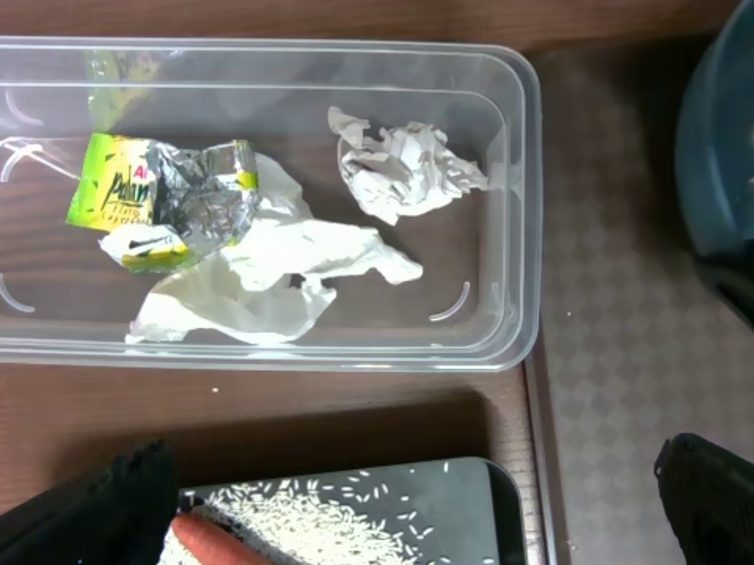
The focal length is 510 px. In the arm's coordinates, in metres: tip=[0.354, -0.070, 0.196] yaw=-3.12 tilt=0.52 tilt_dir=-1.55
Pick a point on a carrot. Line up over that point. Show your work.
Carrot: at (209, 542)
Where the gripper would land: (410, 362)
Gap right in the picture ≈ -0.110 m
Gap up in the picture ≈ -0.099 m
Picture right, in the arm's axes = (cos(yaw), sin(yaw)) = (cos(-3.12), sin(-3.12)) = (-1.000, -0.022)
Picture up, in the arm's axes = (-sin(yaw), cos(yaw)) = (0.022, -1.000)
Move = gap right × picture right + gap up × picture up = -0.110 × (-1.000, -0.022) + (-0.099) × (0.022, -1.000) = (0.108, 0.101) m
New position = tip + move = (0.354, -0.070) + (0.108, 0.101) = (0.462, 0.031) m
Distance to move = √(0.108² + 0.101²) = 0.148 m
Lined up already (within 0.02 m)? 0.148 ≥ 0.02, so no
